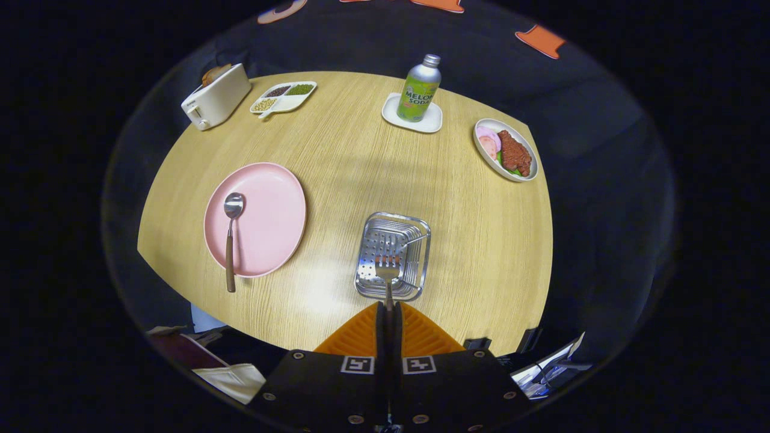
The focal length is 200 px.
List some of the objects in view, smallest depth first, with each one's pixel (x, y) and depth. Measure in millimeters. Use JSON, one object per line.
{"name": "green soda bottle", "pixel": [423, 80], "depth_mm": 238}
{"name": "spoon with wooden handle", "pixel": [234, 203], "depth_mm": 255}
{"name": "pink plate", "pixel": [269, 229], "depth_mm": 265}
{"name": "white divided plate", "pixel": [284, 103], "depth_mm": 318}
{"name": "brown fried meat", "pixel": [514, 156], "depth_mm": 357}
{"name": "white divided plate", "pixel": [432, 122], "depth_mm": 370}
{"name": "white divided plate", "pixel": [497, 125], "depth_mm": 386}

